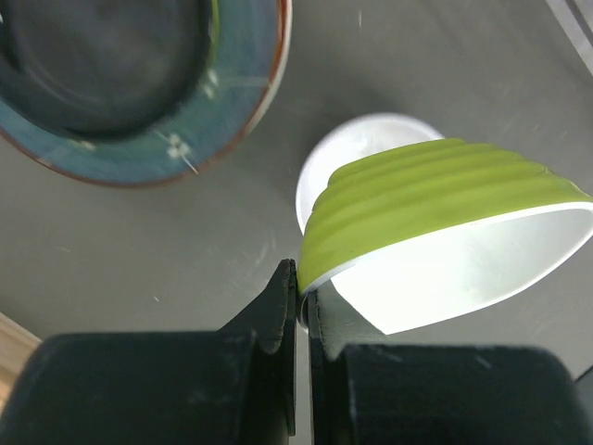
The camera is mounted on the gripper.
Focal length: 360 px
Q1. Tell me the distance between the camera and the surface at [70, 119]. (in meters) No need to be exact.
A1. About 0.23m

Q2. Next, the distance between the surface at [478, 82] and the surface at [70, 119]. (in meters) No need to be exact.
A2. About 0.28m

Q3. The surface at [375, 168] from the surface at [305, 146], distance? (in meters) No need to be exact.
A3. About 0.16m

Q4. Which of the surface at [438, 313] and the surface at [56, 196] is at the front, depth-wise?
A4. The surface at [438, 313]

Q5. which of the surface at [375, 168] and the surface at [478, 82] does the camera see from farther away
A5. The surface at [478, 82]

Q6. Tell me the distance from the viewpoint to the surface at [346, 286]. (in meters) No need to be exact.
A6. About 0.16m

Q7. Give me the depth of the surface at [305, 146]. (in meters) No need to be exact.
A7. About 0.28m

Q8. how far is it the surface at [438, 313] to the surface at [56, 196]
(in meters) No need to be exact.
A8. About 0.29m

